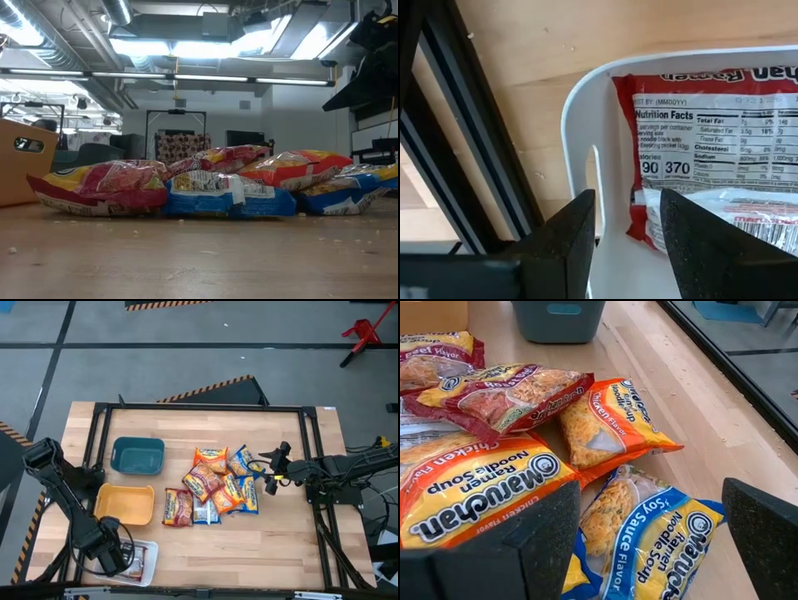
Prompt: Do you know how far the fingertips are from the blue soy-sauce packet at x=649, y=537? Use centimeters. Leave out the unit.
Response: 10.4

